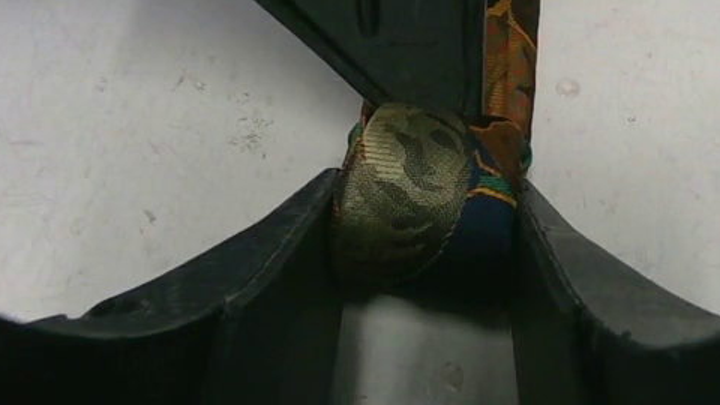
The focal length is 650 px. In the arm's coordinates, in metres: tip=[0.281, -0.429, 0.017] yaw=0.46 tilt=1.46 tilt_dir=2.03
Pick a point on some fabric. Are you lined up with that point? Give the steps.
Fabric: pixel (435, 165)
Where the gripper would land if lowered vertically: (425, 198)
Gap right in the picture ≈ 0.002 m
Gap up in the picture ≈ -0.009 m (measured parallel to the ground, though from here the point appears above the landing spot)
Picture right, in the arm's axes = (cos(yaw), sin(yaw)) = (cos(0.46), sin(0.46)) = (0.896, 0.444)
Picture up, in the arm's axes = (-sin(yaw), cos(yaw)) = (-0.444, 0.896)
Move = gap right × picture right + gap up × picture up = 0.002 × (0.896, 0.444) + (-0.009) × (-0.444, 0.896) = (0.006, -0.007) m
Target = tip + move = (0.281, -0.429) + (0.006, -0.007) = (0.287, -0.436) m
Distance to move = √(0.006² + (-0.007)²) = 0.009 m
Lined up (within 0.02 m)? 0.009 < 0.02, so yes
